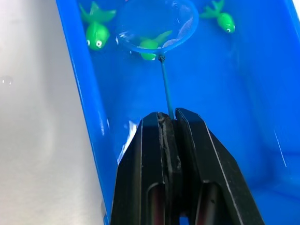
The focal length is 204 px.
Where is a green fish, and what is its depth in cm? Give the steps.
Location: (98, 32)
Opposite edges: (95, 2), (105, 43)
Size in pixels = √((105 - 95)² + (43 - 2)²) = 42 px
Real size ≈ 3.6 cm
Distance from the camera = focal length × real size / size in pixels = 204 × 3.6 / 42 = 17.5 cm
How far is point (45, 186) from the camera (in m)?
0.140
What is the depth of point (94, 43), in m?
0.160
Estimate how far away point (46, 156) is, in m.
0.143
